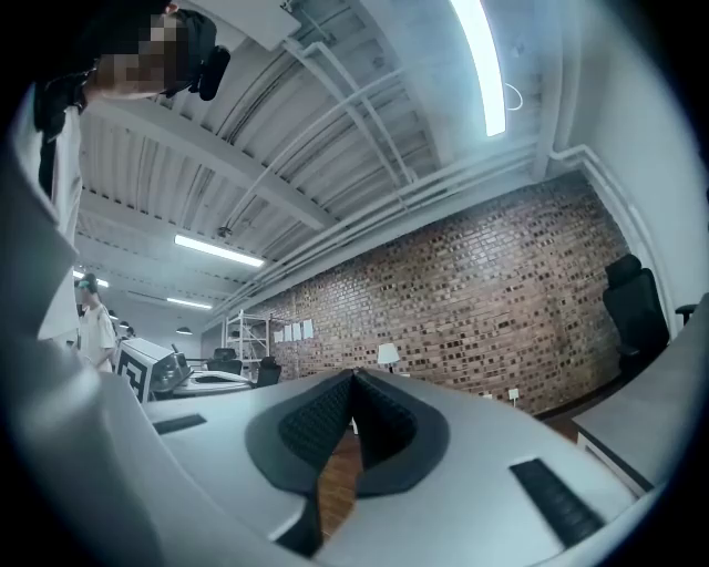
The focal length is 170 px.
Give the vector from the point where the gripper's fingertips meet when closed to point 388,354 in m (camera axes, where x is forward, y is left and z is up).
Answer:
(1.371, -0.310, -0.623)

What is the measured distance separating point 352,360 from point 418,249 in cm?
154.8

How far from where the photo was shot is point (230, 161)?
1060mm

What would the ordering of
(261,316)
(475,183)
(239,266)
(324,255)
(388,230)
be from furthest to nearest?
(261,316) → (239,266) → (324,255) → (388,230) → (475,183)

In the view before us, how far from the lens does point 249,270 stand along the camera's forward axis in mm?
3264

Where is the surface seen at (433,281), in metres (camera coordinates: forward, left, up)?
(1.660, -0.817, 0.011)

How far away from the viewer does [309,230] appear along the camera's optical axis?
242.0cm

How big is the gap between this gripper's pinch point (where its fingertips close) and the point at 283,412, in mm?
52

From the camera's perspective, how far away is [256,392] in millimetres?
73

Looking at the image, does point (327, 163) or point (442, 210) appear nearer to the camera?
point (327, 163)

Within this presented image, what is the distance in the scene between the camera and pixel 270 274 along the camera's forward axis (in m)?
2.823

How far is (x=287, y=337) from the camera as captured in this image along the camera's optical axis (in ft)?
8.973

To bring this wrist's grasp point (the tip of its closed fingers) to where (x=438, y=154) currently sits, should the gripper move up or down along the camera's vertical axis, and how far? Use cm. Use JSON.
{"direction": "up", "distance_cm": 124.6}

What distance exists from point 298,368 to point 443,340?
2.176 meters

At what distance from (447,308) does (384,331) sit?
2.351 feet

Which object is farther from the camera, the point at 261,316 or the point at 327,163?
the point at 261,316

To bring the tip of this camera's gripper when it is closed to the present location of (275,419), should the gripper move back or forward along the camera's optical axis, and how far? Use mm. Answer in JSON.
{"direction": "back", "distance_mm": 47}

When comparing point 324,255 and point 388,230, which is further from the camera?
point 324,255

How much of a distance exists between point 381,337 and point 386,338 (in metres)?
0.055

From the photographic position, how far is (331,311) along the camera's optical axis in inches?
91.36

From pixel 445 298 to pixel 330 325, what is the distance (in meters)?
1.514

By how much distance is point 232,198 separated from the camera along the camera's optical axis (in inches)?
63.34

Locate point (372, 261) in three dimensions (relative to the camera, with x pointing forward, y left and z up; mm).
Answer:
(2136, -217, 271)

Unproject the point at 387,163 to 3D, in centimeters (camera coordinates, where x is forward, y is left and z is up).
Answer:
(132.0, -28.5, 109.2)

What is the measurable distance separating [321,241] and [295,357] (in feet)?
6.209

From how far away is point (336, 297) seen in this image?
234.0cm

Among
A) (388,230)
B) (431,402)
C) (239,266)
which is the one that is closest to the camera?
(431,402)
